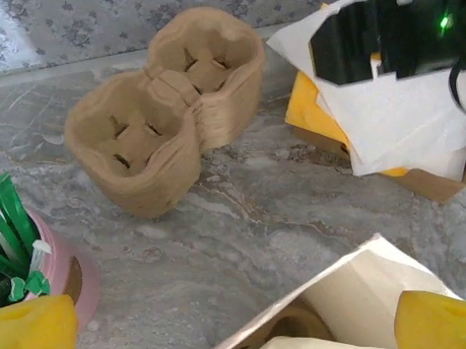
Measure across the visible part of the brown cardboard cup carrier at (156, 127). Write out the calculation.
Actual size ≈ 21.3 cm
Opposite edges: (95, 181), (259, 38)
Apparent size = √((259 − 95)² + (181 − 38)²) = 218 px
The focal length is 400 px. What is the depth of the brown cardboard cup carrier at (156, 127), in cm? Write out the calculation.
Depth = focal length × actual size / apparent size = 400 × 21.3 / 218 = 39.1 cm
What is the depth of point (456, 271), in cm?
44.6
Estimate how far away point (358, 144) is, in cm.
45.3
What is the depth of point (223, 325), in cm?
41.6
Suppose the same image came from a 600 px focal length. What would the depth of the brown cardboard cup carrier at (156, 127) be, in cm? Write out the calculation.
Depth = focal length × actual size / apparent size = 600 × 21.3 / 218 = 58.6 cm
